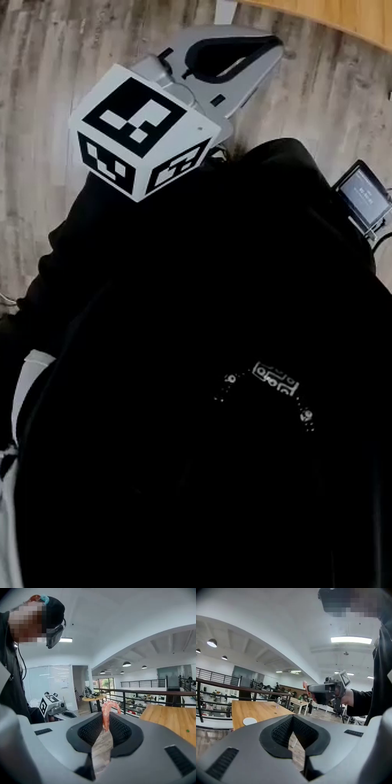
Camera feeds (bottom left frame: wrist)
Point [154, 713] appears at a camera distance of 0.54 m.
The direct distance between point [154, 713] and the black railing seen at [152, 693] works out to 0.47 m.
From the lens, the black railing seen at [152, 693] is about 0.83 m away.
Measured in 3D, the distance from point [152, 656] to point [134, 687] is 3.80 m.
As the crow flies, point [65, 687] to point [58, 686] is 0.34 m.
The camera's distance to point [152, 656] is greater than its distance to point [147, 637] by 2.91 m.
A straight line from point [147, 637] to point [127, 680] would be 6.80 m long.
